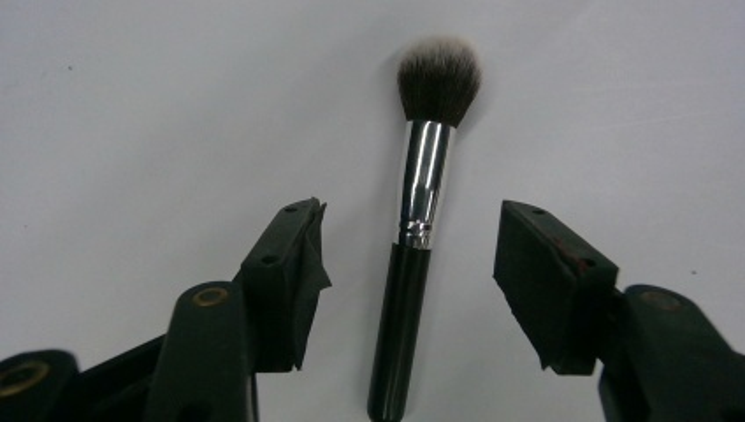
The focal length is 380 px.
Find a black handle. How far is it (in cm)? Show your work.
Pixel: (410, 259)
Opposite edges: (380, 332), (415, 337)
Size in pixels = √((415 − 380)² + (337 − 332)²) = 35 px
Physical size ≈ 1.5 cm
Distance from the camera = focal length × physical size ÷ size in pixels = 380 × 1.5 ÷ 35 = 16.3 cm
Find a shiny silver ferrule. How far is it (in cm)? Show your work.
Pixel: (431, 136)
Opposite edges: (409, 245), (432, 122)
Size in pixels = √((432 − 409)² + (245 − 122)²) = 125 px
Physical size ≈ 5.0 cm
Distance from the camera = focal length × physical size ÷ size in pixels = 380 × 5.0 ÷ 125 = 15.2 cm
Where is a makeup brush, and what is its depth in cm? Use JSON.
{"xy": [438, 69], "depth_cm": 14.5}
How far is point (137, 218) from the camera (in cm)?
18.0
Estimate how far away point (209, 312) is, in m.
0.06
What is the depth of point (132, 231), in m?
0.18
